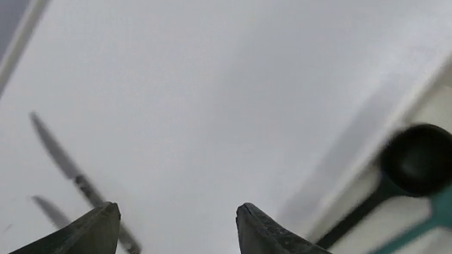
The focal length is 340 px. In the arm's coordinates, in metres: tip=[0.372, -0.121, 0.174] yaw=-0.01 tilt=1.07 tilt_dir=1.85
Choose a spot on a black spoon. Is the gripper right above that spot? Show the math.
Black spoon: pixel (420, 161)
Spot straight below the gripper: (268, 206)
Gap right in the picture ≈ 0.109 m
Gap up in the picture ≈ 0.028 m
Picture right, in the arm's axes = (cos(yaw), sin(yaw)) = (cos(-0.01), sin(-0.01)) = (1.000, -0.010)
Picture up, in the arm's axes = (-sin(yaw), cos(yaw)) = (0.010, 1.000)
Move = gap right × picture right + gap up × picture up = 0.109 × (1.000, -0.010) + 0.028 × (0.010, 1.000) = (0.109, 0.027) m
New position = tip + move = (0.372, -0.121) + (0.109, 0.027) = (0.481, -0.094) m
Distance to move = √(0.109² + 0.027²) = 0.112 m
Lined up (within 0.02 m)? 0.112 ≥ 0.02, so no
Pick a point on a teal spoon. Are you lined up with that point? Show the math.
Teal spoon: pixel (447, 201)
Spot straight below the gripper: (268, 206)
Gap right in the picture ≈ 0.125 m
Gap up in the picture ≈ 0.002 m
Picture right, in the arm's axes = (cos(yaw), sin(yaw)) = (cos(-0.01), sin(-0.01)) = (1.000, -0.010)
Picture up, in the arm's axes = (-sin(yaw), cos(yaw)) = (0.010, 1.000)
Move = gap right × picture right + gap up × picture up = 0.125 × (1.000, -0.010) + 0.002 × (0.010, 1.000) = (0.125, 0.001) m
New position = tip + move = (0.372, -0.121) + (0.125, 0.001) = (0.497, -0.120) m
Distance to move = √(0.125² + 0.001²) = 0.125 m
Lined up (within 0.02 m)? 0.125 ≥ 0.02, so no
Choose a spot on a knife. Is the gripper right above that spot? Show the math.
Knife: pixel (62, 160)
Spot straight below the gripper: (268, 206)
Gap right in the picture ≈ -0.244 m
Gap up in the picture ≈ 0.058 m
Picture right, in the arm's axes = (cos(yaw), sin(yaw)) = (cos(-0.01), sin(-0.01)) = (1.000, -0.010)
Picture up, in the arm's axes = (-sin(yaw), cos(yaw)) = (0.010, 1.000)
Move = gap right × picture right + gap up × picture up = -0.244 × (1.000, -0.010) + 0.058 × (0.010, 1.000) = (-0.243, 0.060) m
New position = tip + move = (0.372, -0.121) + (-0.243, 0.060) = (0.129, -0.061) m
Distance to move = √((-0.243)² + 0.060²) = 0.250 m
Lined up (within 0.02 m)? 0.250 ≥ 0.02, so no
